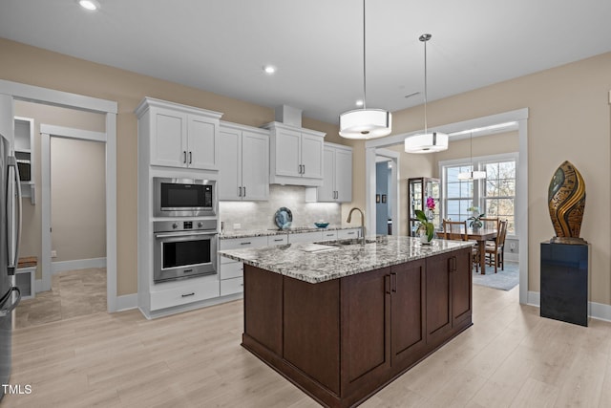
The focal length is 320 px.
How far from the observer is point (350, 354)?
1965mm

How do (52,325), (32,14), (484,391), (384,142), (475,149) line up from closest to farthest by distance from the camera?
(484,391)
(32,14)
(52,325)
(384,142)
(475,149)

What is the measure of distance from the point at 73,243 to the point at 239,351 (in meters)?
5.33

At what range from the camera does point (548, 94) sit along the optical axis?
12.6 feet

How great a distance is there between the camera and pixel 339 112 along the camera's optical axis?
5559 mm

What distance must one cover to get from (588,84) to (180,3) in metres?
4.34

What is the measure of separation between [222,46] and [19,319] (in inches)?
146

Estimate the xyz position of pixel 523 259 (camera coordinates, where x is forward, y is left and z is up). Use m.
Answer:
(4.02, -2.78, -0.71)

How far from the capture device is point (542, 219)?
389 cm

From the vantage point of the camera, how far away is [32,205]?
471 centimetres

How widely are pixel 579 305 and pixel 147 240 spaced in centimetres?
470

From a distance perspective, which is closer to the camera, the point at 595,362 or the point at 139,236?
the point at 595,362

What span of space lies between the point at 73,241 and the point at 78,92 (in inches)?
154

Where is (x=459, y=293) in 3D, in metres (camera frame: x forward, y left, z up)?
(3.10, -1.52, -0.88)

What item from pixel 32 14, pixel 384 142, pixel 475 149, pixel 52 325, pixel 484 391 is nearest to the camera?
pixel 484 391

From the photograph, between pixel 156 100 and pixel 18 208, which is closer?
pixel 18 208

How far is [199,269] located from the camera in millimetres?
3838

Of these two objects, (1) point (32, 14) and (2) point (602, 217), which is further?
(2) point (602, 217)

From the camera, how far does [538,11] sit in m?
2.72

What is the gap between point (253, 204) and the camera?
197 inches

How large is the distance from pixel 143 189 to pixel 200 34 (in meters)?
1.84

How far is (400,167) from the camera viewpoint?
7441 millimetres

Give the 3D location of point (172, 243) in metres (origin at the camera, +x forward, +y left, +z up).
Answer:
(3.63, 1.53, -0.45)
